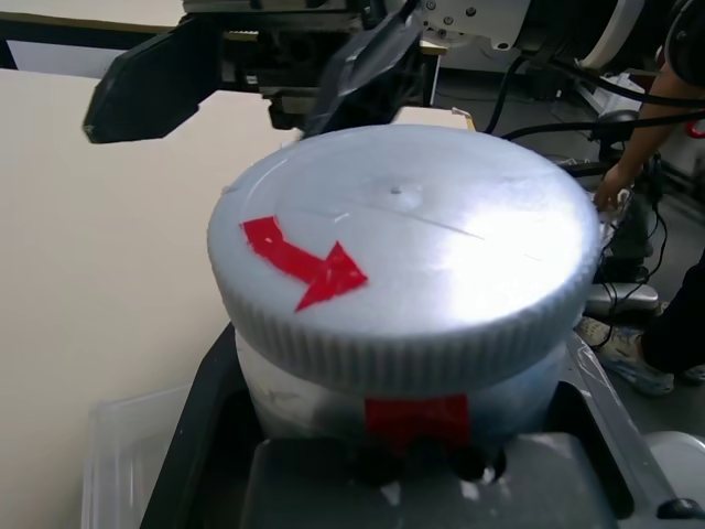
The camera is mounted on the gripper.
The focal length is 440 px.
Edge to edge, how wide is the round grey cap at (438,276)? I need it in inches. Round it.
2 inches

